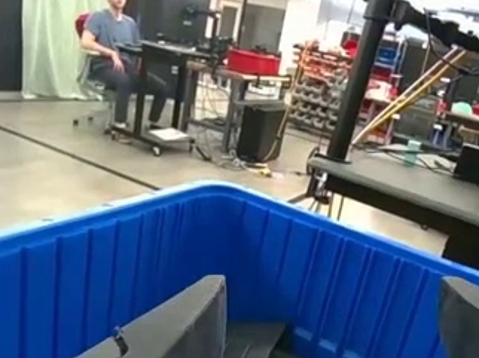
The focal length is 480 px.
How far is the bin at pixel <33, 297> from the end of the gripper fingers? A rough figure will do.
Right now, the bin at pixel <33, 297> is 34 centimeters from the gripper tips.
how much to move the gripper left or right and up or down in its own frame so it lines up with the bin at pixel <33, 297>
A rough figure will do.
To line the gripper up with the bin at pixel <33, 297> in its own frame, it should move 21 centimeters left and 13 centimeters down.
